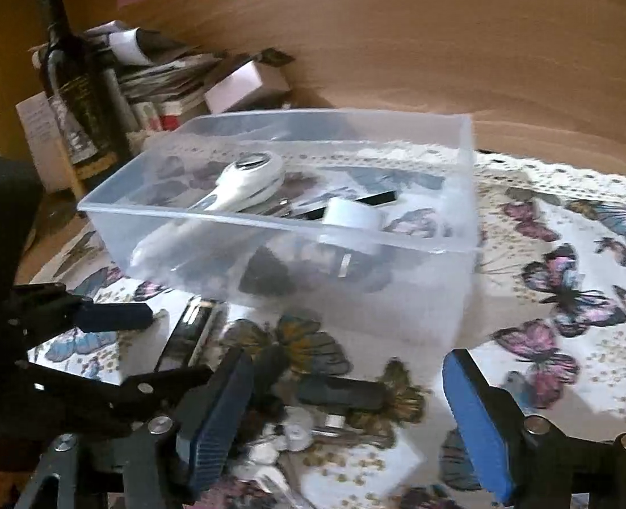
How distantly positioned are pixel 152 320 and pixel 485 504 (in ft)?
0.738

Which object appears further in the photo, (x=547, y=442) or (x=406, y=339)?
(x=406, y=339)

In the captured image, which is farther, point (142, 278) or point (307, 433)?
point (142, 278)

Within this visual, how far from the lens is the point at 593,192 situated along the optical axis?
0.248 meters

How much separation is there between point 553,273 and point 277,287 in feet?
0.605

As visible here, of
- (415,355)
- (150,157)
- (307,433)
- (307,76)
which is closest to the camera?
(307,433)

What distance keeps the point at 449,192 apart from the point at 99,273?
31.5 cm

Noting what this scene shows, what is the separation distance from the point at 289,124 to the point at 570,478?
1.022 feet

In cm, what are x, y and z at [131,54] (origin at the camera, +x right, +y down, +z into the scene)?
(-20.7, -22.3, 30.7)

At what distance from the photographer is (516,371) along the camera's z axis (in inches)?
6.16

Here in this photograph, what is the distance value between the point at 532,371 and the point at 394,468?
91mm

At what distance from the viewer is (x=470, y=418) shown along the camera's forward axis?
0.084m

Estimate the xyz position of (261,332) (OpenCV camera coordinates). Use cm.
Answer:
(-3.1, 4.5, 20.3)

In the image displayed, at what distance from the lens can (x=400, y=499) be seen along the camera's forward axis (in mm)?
121

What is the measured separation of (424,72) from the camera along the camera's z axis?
1.092 feet

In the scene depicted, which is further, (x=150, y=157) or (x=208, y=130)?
(x=208, y=130)

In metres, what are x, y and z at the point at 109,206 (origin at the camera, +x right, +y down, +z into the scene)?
(-0.134, -0.032, 0.201)

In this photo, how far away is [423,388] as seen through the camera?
0.161 metres

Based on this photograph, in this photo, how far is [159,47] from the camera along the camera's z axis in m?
0.358

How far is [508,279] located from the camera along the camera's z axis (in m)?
0.204

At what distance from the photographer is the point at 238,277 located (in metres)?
0.198

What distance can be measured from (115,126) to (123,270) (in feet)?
0.658

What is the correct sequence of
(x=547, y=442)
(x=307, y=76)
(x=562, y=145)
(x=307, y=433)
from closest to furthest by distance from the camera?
(x=547, y=442) < (x=307, y=433) < (x=562, y=145) < (x=307, y=76)
